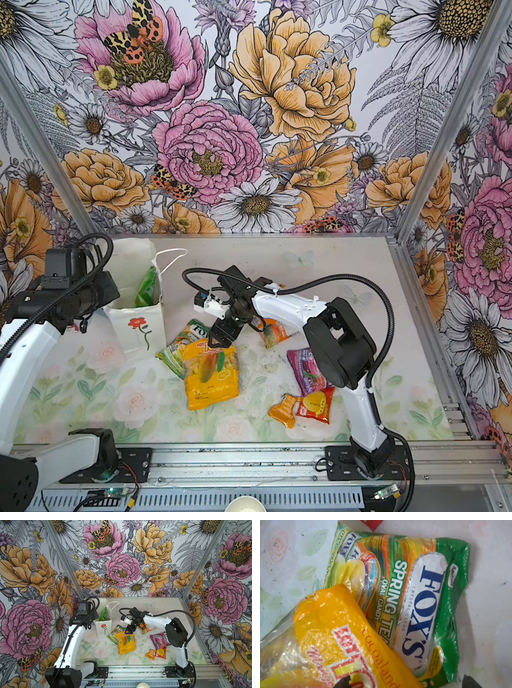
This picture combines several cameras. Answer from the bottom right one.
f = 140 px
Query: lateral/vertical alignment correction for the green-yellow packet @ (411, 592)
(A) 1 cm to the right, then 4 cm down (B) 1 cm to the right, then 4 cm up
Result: (B)
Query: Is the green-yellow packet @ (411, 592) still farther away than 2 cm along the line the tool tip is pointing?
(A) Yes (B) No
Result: (A)
